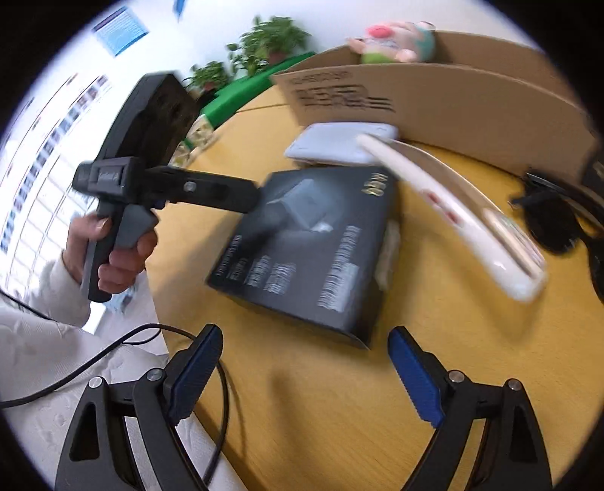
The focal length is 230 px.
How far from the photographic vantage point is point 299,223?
0.14 m

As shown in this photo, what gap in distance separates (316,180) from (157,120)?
127 mm

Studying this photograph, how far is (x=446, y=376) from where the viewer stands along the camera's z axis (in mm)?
66

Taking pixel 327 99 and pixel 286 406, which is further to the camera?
pixel 327 99

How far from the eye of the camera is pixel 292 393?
0.13 meters

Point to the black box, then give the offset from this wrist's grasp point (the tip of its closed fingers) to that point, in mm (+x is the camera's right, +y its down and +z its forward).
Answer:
(313, 249), offset (5, -43, -1)

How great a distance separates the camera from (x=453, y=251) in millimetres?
132

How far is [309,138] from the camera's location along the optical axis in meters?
0.22

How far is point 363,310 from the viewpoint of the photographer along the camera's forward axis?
10.8 cm

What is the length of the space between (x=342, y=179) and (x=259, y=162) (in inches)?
8.08

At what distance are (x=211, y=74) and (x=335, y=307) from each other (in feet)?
7.47

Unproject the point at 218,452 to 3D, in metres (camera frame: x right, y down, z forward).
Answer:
(-0.060, 0.135, 0.114)

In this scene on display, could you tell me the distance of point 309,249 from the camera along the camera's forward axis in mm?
129

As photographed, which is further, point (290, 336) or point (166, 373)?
point (290, 336)

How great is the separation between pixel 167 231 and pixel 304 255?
0.31 meters

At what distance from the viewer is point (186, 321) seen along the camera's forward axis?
0.21m

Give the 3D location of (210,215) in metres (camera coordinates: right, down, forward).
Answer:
(-0.125, -0.062, 0.290)

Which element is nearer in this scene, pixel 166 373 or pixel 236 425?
pixel 166 373
